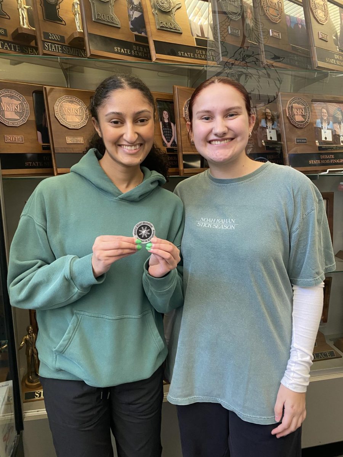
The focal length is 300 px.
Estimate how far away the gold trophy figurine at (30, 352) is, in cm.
157.9
